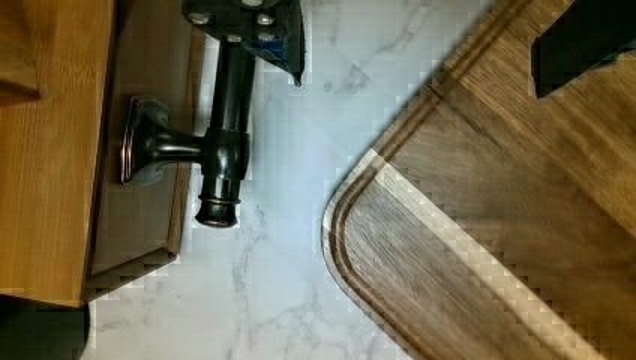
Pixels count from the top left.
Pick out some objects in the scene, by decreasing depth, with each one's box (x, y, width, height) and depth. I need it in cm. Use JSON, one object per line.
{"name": "wooden cutting board", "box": [322, 0, 314, 358], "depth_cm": 31.8}
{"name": "wooden drawer", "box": [0, 0, 202, 306], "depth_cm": 22.2}

